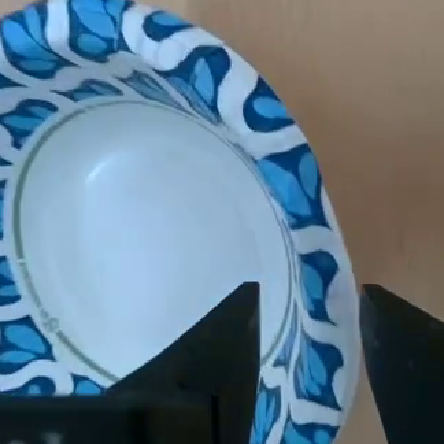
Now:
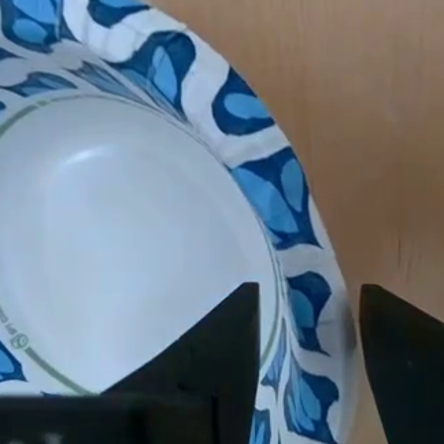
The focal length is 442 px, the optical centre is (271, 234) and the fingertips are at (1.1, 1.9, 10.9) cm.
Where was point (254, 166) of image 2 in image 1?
[276, 158]
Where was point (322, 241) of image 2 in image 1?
[331, 224]
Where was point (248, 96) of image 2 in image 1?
[273, 100]
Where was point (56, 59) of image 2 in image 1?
[110, 68]
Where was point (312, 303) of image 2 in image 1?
[322, 278]
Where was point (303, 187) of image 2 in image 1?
[317, 177]
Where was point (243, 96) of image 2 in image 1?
[269, 100]
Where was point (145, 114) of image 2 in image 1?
[177, 118]
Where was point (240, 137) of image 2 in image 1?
[265, 134]
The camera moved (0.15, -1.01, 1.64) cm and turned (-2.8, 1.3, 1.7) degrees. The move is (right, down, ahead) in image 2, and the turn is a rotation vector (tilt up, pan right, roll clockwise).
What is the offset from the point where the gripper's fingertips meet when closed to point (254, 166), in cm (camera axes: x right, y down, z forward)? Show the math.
In image 1: (276, 158)
Lens distortion: small
With the camera's turn undone = (276, 158) rotated by (2.8, -1.3, -1.7) degrees = (263, 136)
Parallax in y = 136 − 166 = -30 px
Pixels from centre = 136 − 234 = -98 px
Depth = (focal length × move down − pixels from centre × move ahead) / parallax = (442 × (-1.01) − (-98) × 1.64) / (-30) = (-446.42 − (-160.72)) / (-30) = -285.7 / (-30) = 9.5 cm
Right of the camera = (x − centre x) × depth / focal length = (254 − 271) × 9.5 / 442 = -0.4 cm
Down from the camera = (y − centre y) × depth / focal length = (166 − 234) × 9.5 / 442 = -1.5 cm
From the fingertips = (right, down, depth) − fingertips = (-0.4, -1.5, 9.5) − (1.1, 1.9, 10.9) = (-1.5, -3.4, -1.4) cm
Between the fingers? no
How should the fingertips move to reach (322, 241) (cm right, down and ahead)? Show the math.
In image 1: (331, 224)
Lens distortion: small
With the camera's turn undone = (331, 224) rotated by (2.8, -1.3, -1.7) degrees = (320, 201)
Parallax in y = 201 − 241 = -40 px
Pixels from centre = 201 − 234 = -33 px
Depth = (focal length × move down − pixels from centre × move ahead) / parallax = (442 × (-1.01) − (-33) × 1.64) / (-40) = (-446.42 − (-54.12)) / (-40) = -392.3 / (-40) = 9.8 cm
Right of the camera = (x − centre x) × depth / focal length = (322 − 271) × 9.8 / 442 = 1.1 cm
Down from the camera = (y − centre y) × depth / focal length = (241 − 234) × 9.8 / 442 = 0.2 cm
From the fingertips = (right, down, depth) − fingertips = (1.1, 0.2, 9.8) − (1.1, 1.9, 10.9) = (0.0, -1.7, -1.1) cm
Between the fingers? no
